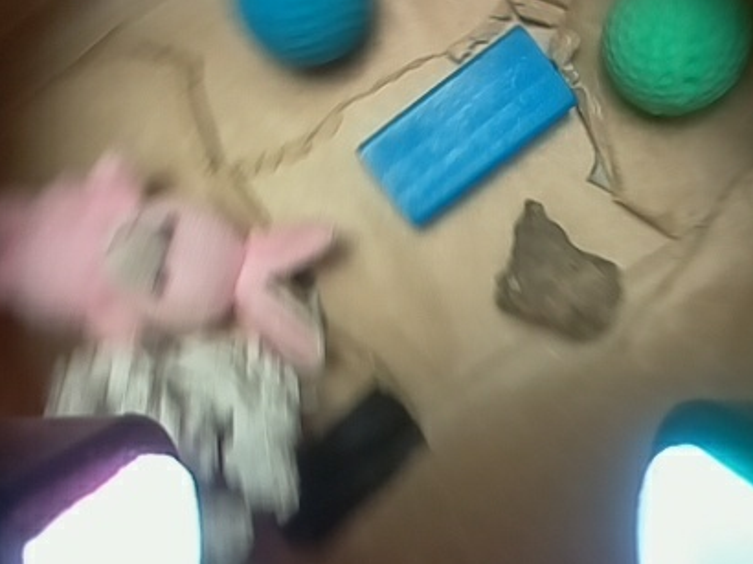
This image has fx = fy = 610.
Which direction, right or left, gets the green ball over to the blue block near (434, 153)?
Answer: left
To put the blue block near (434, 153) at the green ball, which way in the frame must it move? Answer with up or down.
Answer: up
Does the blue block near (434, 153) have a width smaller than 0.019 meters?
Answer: no
